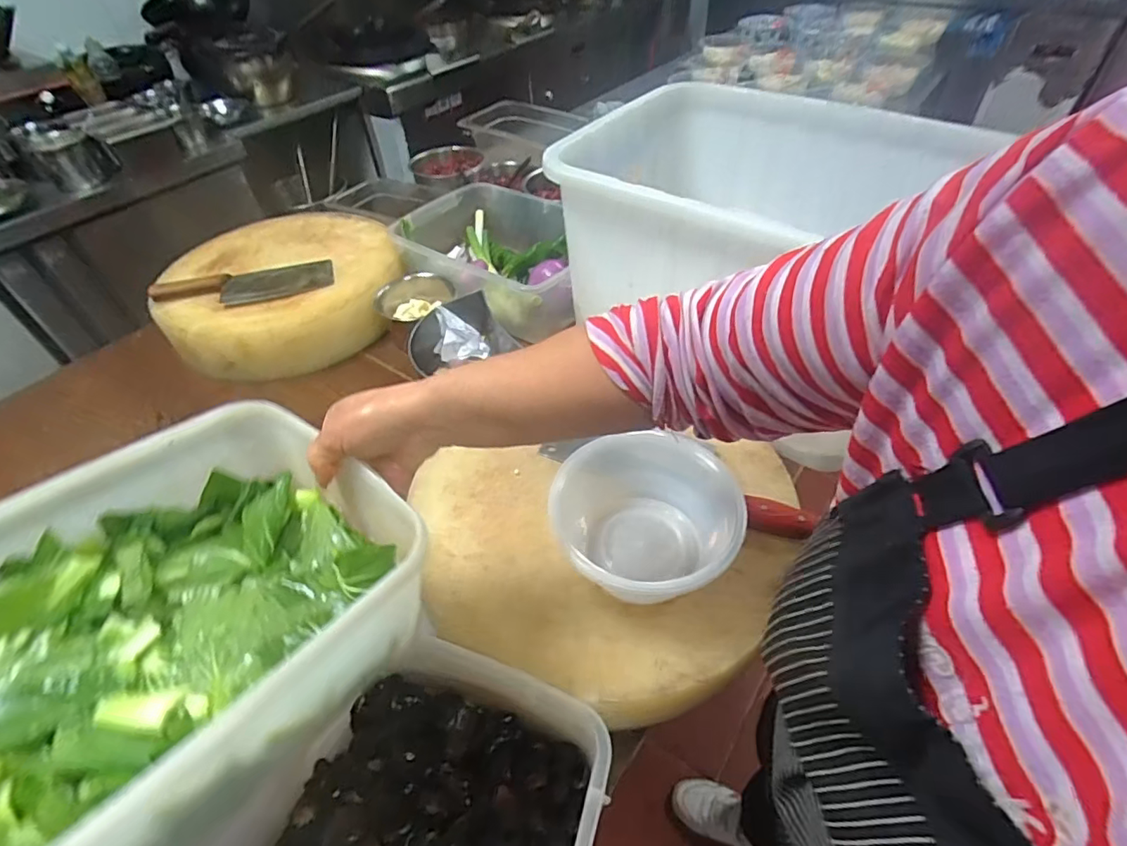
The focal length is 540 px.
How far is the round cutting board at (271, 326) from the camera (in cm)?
96.3
